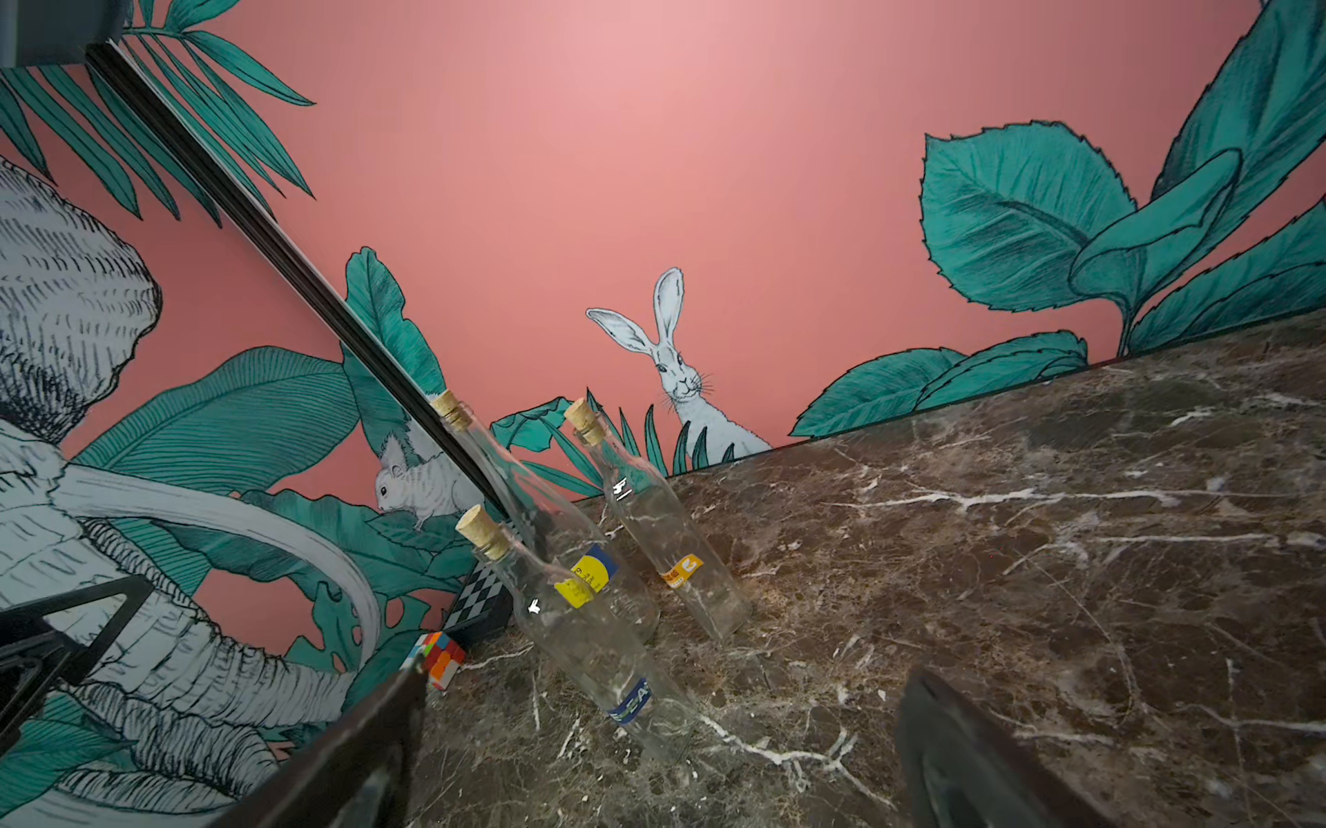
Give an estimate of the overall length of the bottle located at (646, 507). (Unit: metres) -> About 0.267 m, I think.
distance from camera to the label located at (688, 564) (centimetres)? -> 43.3 cm, roughly.
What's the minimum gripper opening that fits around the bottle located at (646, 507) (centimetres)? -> Approximately 5.1 cm.
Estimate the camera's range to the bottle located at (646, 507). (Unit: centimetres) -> The depth is 40.7 cm.
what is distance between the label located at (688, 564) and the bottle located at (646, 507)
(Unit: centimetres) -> About 7.1 cm apart.
